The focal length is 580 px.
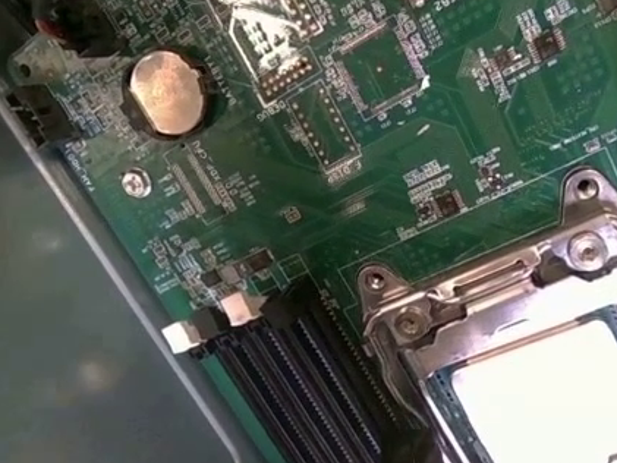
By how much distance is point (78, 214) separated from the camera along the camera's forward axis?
0.542 feet

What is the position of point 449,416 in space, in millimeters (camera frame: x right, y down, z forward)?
(39, 51, 152)

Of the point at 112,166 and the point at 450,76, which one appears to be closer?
the point at 450,76

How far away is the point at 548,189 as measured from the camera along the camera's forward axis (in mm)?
131

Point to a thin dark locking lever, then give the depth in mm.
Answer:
(387,375), 154 mm

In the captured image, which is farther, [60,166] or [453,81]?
[60,166]

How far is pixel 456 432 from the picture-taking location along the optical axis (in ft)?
0.503

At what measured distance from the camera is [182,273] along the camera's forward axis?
167 mm

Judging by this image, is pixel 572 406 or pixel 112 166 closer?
pixel 572 406

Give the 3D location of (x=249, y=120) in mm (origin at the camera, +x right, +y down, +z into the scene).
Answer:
(-14, -27, 148)

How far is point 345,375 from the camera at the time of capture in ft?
0.521

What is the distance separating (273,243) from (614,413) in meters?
0.098

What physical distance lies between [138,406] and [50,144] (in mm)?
72

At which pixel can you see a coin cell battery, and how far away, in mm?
(169, 91), 146 mm

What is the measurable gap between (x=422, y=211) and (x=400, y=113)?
0.079 ft

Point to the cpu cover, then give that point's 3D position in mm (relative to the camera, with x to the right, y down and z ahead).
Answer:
[479, 309], at (42, 19, 137)

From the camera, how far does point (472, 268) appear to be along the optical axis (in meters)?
0.138

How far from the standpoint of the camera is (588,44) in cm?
12.0

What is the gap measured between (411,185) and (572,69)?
4.3 cm

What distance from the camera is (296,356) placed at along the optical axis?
160 mm

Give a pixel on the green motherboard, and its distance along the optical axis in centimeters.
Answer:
(479,115), 13.1 centimeters
